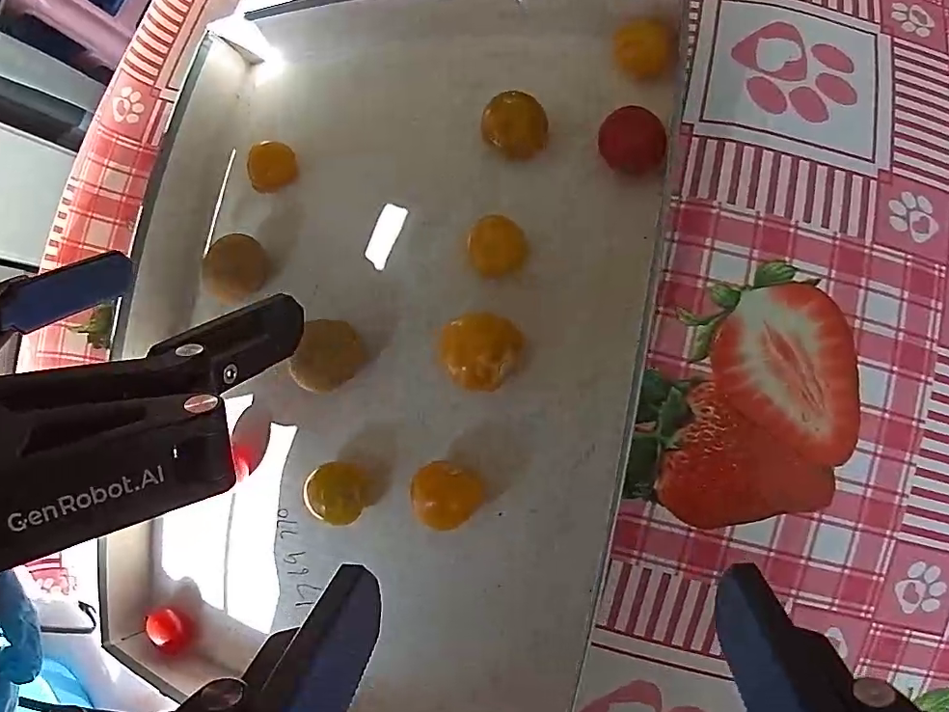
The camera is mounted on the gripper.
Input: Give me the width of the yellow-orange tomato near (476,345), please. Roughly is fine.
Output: About 3 cm
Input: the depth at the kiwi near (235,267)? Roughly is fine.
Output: About 21 cm
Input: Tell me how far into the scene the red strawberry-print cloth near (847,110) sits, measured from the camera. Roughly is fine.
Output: About 18 cm
